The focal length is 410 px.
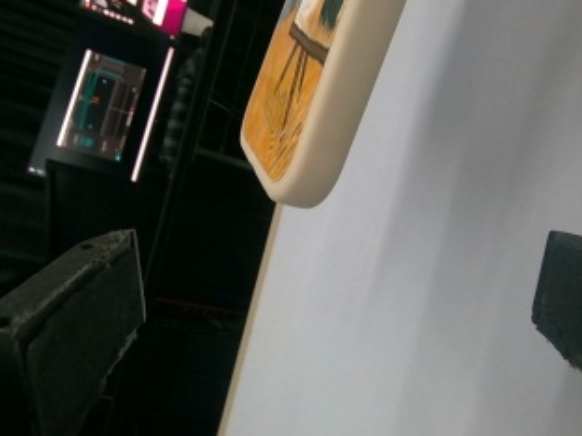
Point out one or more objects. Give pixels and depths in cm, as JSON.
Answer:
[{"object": "lit screen", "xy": [107, 97], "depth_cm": 151.7}]

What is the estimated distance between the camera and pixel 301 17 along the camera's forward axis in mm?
116

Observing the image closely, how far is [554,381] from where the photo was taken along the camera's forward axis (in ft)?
0.423

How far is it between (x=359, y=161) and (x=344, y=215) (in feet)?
0.135

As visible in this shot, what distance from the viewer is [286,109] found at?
0.359 feet

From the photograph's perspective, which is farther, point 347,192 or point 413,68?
point 347,192

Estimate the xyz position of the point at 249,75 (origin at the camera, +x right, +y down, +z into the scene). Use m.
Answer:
(-0.195, -0.666, 1.894)

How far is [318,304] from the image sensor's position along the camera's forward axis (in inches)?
11.84

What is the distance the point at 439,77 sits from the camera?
0.229 meters

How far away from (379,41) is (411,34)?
0.212m

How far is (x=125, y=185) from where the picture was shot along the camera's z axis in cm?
134.6

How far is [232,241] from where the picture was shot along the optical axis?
146.6 centimetres

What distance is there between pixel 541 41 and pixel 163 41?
5.356 ft

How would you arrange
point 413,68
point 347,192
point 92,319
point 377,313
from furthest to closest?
point 347,192 → point 413,68 → point 377,313 → point 92,319

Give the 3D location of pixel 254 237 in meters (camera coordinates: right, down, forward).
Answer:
(-0.132, 0.071, 1.482)

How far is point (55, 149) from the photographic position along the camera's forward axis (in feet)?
4.844

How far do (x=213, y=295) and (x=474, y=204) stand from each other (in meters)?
1.423

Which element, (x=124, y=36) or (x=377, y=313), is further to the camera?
(x=124, y=36)
